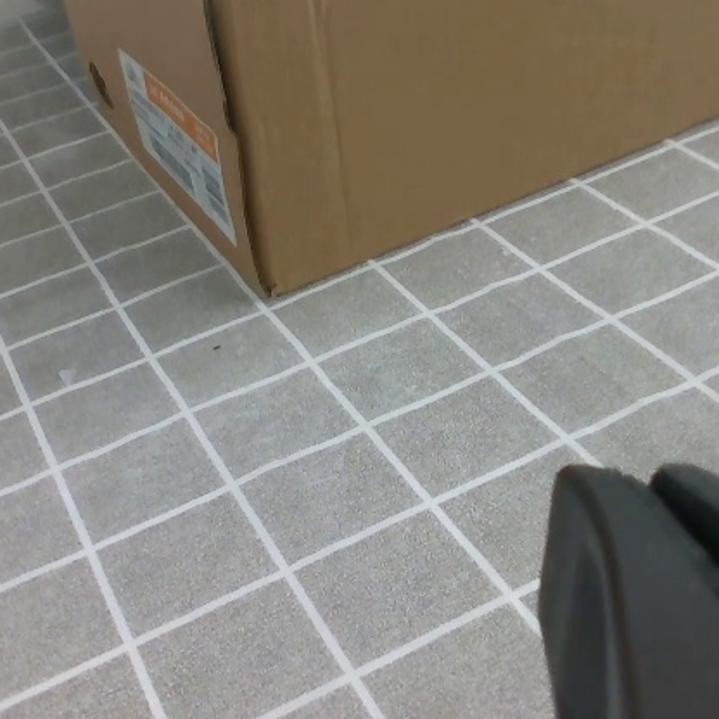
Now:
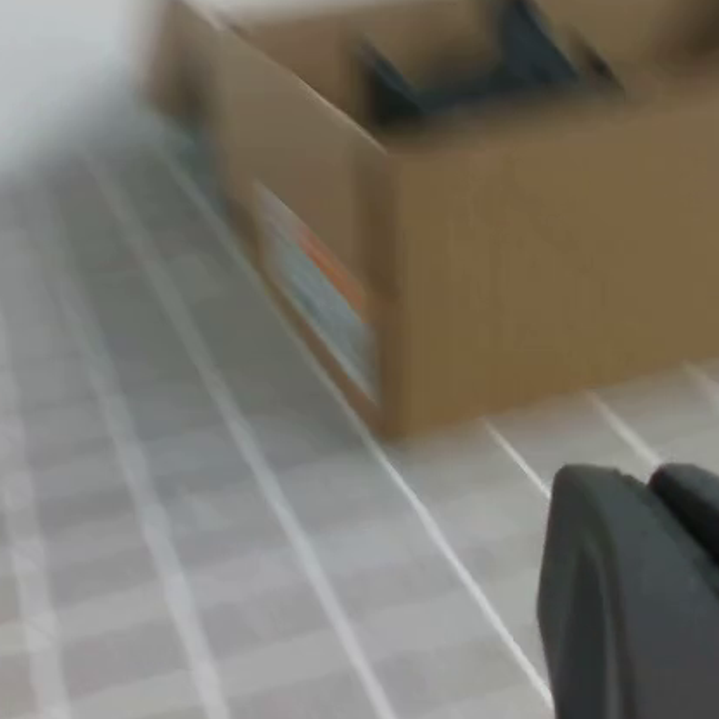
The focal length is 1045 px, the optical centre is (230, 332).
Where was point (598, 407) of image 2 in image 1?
[482, 229]
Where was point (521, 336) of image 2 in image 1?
[390, 165]
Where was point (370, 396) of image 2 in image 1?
[245, 250]
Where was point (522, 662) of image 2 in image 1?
[414, 486]
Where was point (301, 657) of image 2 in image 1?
[190, 521]
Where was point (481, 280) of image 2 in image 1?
[339, 110]
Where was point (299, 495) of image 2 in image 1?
[183, 361]
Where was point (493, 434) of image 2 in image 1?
[377, 272]
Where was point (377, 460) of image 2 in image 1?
[261, 315]
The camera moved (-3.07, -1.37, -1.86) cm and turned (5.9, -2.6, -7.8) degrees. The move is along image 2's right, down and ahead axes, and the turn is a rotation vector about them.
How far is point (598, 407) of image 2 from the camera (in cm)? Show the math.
Same point in image 1: (482, 229)
Lens distortion: small
Without the rotation = (482, 229) rotated by (-5.9, 2.6, 7.8) degrees = (536, 375)
Parallax in x = 536 - 598 = -62 px
Pixels from centre = 536 - 230 = 306 px
Depth = (focal length × move right - pixels from centre × move ahead) / parallax = (1045 × (-3.07) - 306 × (-1.86)) / (-62) = (-3208.15 - (-569.16)) / (-62) = -2638.99 / (-62) = 42.6 cm
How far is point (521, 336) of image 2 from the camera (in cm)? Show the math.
Same point in image 1: (390, 165)
Lens distortion: small
Without the rotation = (390, 165) rotated by (-5.9, 2.6, 7.8) degrees = (451, 299)
Parallax in x = 451 - 521 = -70 px
Pixels from centre = 451 - 230 = 221 px
Depth = (focal length × move right - pixels from centre × move ahead) / parallax = (1045 × (-3.07) - 221 × (-1.86)) / (-70) = (-3208.15 - (-411.06)) / (-70) = -2797.09 / (-70) = 40.0 cm
